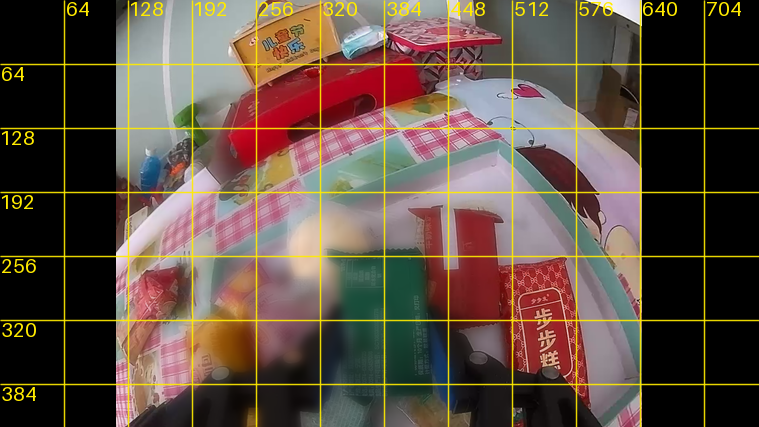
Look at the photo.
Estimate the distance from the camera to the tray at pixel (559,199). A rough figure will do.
roughly 147 mm
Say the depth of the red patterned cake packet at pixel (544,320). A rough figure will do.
roughly 115 mm
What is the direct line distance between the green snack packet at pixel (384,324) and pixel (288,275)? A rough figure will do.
roughly 123 mm
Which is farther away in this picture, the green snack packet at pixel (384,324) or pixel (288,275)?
pixel (288,275)
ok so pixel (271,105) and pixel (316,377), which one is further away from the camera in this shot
pixel (271,105)
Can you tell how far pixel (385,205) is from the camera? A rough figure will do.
roughly 210 mm
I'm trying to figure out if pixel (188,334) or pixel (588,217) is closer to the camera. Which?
pixel (188,334)
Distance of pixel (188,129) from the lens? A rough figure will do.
roughly 438 mm
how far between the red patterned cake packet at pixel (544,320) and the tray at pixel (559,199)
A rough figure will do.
roughly 87 mm
